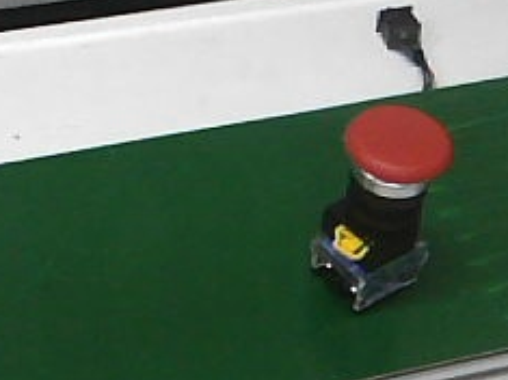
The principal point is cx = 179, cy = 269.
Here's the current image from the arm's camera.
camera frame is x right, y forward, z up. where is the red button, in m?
0.076, 0.369, 0.044
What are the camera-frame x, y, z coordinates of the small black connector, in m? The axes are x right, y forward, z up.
0.130, 0.624, 0.143
